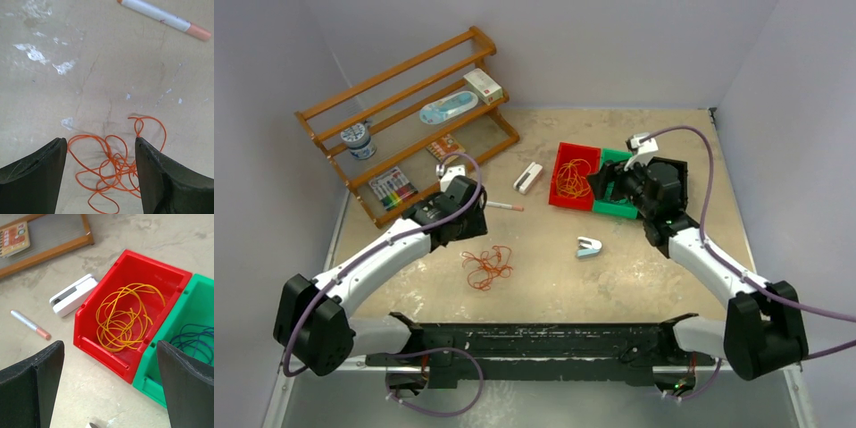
Give me the depth of the spot at pixel (127,239). (Unit: inches) Leave out the unit.
17.5
distance from camera to the spot at pixel (5,330), in inches? Leave out the unit.
16.7
What's nearer the camera in this picture, the spot at pixel (213,342) or the spot at pixel (48,321)?
spot at pixel (213,342)
